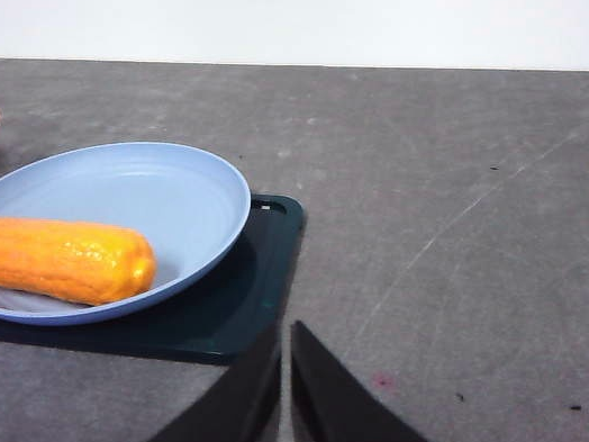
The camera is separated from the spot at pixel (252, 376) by 3.6 in.
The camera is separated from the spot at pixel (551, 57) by 26.2 in.
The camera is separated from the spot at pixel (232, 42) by 27.9 in.
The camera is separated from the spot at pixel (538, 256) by 13.6 in.
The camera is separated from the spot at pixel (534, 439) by 9.2 in.
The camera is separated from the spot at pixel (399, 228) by 14.7 in.
